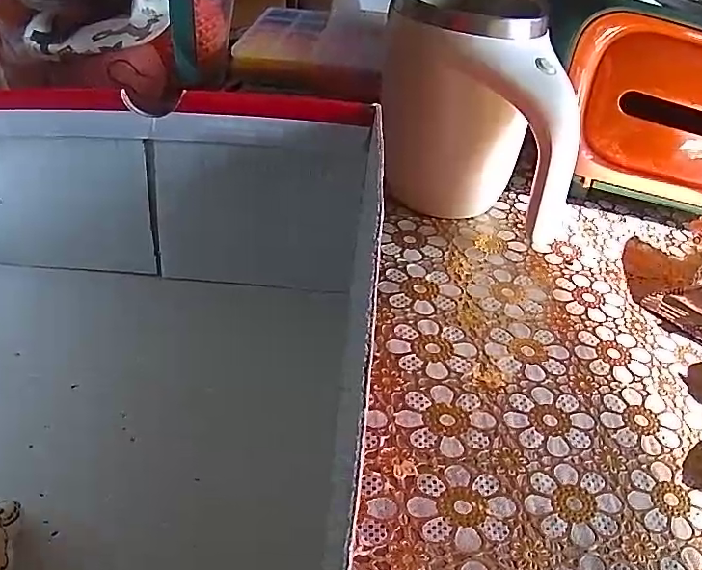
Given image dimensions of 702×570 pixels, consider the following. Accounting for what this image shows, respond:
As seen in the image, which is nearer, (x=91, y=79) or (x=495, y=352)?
(x=495, y=352)

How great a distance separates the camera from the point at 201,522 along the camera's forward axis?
0.252m

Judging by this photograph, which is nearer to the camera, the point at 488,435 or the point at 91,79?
the point at 488,435

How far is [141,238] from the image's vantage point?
0.349 m

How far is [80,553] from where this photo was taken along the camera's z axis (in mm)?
237

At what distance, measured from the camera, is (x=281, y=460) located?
0.284 metres

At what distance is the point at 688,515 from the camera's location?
0.927ft

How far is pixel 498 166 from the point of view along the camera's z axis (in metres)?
0.425

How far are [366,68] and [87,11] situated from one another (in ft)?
0.677

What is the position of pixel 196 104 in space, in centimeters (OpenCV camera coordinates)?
(-6.6, -8.1, 30.6)

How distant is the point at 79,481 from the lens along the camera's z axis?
0.873 ft

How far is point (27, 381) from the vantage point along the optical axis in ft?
1.001

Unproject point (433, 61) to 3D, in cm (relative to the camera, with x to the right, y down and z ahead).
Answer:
(4.4, -12.3, 38.0)

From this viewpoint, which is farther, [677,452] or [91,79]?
[91,79]

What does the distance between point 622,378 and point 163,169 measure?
245 millimetres

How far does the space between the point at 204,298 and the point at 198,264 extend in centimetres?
1.7

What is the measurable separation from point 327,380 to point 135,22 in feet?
0.978

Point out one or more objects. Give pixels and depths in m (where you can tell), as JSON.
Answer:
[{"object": "beige mug", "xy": [461, 106], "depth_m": 0.391}, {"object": "lace-patterned tablecloth", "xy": [528, 465]}]
